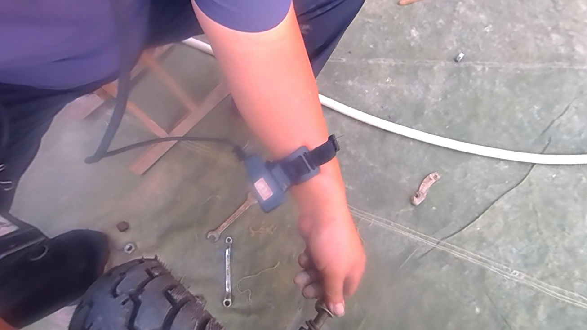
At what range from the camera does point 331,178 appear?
12.49 inches

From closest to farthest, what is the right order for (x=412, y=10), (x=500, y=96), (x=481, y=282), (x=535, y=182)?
(x=481, y=282), (x=535, y=182), (x=500, y=96), (x=412, y=10)

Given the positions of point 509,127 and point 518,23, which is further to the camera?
point 518,23

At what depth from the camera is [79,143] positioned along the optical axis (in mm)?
673

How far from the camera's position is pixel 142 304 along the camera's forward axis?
175 millimetres

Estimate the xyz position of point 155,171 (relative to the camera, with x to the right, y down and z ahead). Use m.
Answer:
(-0.336, 0.017, 0.667)

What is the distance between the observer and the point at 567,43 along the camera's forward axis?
29.06 inches

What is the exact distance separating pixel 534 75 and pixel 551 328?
598 mm

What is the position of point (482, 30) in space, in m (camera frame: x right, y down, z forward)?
(0.525, -0.374, 0.761)

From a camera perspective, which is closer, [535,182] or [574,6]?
[535,182]

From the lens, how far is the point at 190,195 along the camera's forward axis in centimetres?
64.9

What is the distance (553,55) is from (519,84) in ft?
0.443

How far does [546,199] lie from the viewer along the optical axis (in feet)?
2.035

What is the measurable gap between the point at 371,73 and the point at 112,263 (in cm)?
76.5

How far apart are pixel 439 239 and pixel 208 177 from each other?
21.44 inches

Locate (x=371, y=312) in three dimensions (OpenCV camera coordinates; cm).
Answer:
(15.7, 29.6, 54.9)

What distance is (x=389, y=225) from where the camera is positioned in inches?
24.17

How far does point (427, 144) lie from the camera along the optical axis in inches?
26.47

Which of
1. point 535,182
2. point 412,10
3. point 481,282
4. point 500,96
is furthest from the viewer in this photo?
point 412,10

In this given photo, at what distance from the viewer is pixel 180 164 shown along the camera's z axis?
2.206 ft

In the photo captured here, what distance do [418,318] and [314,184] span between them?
1.437 feet

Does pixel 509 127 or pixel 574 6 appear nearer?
pixel 509 127

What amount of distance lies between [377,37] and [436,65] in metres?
0.175
